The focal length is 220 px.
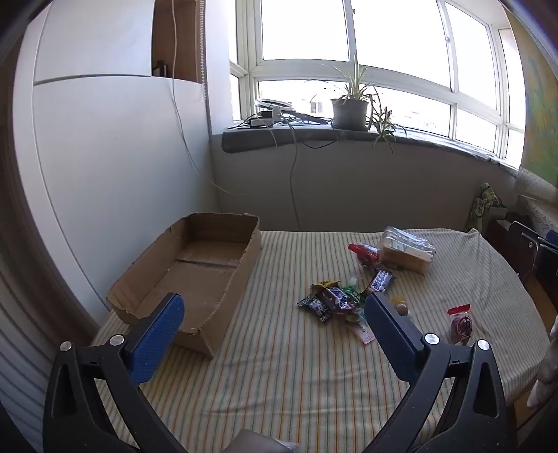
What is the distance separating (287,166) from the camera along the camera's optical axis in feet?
2.392

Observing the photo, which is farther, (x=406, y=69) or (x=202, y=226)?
(x=406, y=69)

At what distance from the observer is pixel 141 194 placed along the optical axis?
39.0 cm

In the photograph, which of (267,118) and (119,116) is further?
(267,118)

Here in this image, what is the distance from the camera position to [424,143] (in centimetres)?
62.2

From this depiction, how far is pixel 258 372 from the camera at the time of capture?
0.207m

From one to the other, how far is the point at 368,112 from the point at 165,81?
673 millimetres

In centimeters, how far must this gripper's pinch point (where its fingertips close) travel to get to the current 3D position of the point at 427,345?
9.4

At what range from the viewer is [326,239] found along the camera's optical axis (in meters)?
0.434

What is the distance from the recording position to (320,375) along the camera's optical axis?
0.200m

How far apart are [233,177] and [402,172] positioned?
2.116ft

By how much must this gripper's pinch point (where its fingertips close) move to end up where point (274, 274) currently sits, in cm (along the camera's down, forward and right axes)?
(3.8, 22.4, 0.0)

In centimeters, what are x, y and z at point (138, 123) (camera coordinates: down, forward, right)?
(-22.7, 34.5, -28.7)

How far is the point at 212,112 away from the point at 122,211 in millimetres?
544

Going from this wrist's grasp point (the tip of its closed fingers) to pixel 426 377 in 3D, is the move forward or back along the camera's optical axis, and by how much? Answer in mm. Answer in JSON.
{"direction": "back", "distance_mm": 89}

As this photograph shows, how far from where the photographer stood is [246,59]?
1.088 meters

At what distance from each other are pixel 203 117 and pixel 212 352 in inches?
27.74

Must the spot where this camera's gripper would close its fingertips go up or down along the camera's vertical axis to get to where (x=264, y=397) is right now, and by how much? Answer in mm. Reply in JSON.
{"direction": "down", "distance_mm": 143}

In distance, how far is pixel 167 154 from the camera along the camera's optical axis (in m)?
0.470

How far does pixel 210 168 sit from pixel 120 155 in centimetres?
44.1

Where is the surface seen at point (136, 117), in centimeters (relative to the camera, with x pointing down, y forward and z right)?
(-23.8, 33.1, -28.8)

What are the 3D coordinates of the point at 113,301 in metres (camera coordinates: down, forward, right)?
(0.100, 0.231, -0.230)

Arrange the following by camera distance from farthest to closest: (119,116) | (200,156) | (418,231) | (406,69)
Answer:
(406,69)
(200,156)
(418,231)
(119,116)

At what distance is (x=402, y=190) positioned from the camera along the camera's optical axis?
724 millimetres

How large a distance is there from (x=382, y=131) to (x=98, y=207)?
711 mm

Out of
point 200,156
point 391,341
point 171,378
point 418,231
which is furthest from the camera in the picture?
point 200,156
